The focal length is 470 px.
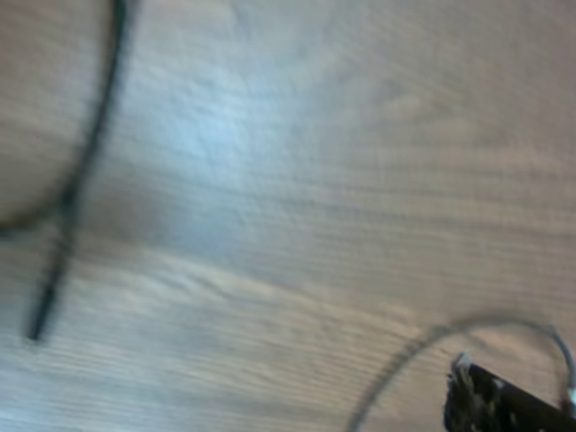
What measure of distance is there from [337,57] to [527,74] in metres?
0.130

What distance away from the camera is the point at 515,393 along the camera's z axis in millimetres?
83

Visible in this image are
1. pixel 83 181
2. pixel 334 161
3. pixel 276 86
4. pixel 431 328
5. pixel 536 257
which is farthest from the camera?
pixel 536 257

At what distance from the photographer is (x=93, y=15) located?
0.195 meters

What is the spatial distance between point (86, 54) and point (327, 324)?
0.192m

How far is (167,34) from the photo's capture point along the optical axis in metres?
0.210

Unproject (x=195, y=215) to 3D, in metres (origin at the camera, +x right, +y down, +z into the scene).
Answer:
(-0.047, 0.000, 0.233)

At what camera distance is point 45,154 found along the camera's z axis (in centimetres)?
19.8

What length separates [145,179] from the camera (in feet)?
0.718

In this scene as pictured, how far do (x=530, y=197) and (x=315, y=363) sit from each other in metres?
0.175

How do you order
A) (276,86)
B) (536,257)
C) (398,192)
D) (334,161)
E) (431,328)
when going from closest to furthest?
1. (276,86)
2. (334,161)
3. (398,192)
4. (431,328)
5. (536,257)

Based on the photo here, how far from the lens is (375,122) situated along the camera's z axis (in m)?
0.266

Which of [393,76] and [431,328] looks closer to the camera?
[393,76]

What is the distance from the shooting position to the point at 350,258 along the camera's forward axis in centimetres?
27.7

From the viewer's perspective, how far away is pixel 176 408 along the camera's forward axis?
0.819 ft

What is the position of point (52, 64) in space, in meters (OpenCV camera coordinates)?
(-0.102, -0.066, 0.192)

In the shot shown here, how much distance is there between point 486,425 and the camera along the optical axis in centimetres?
8.7

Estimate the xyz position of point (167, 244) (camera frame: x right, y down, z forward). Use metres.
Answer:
(-0.060, 0.014, 0.230)

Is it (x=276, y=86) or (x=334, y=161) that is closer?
(x=276, y=86)

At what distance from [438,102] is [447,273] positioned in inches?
4.15

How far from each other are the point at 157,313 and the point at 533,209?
24.9 centimetres

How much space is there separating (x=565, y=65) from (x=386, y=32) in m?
0.131

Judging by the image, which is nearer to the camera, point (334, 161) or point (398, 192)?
point (334, 161)
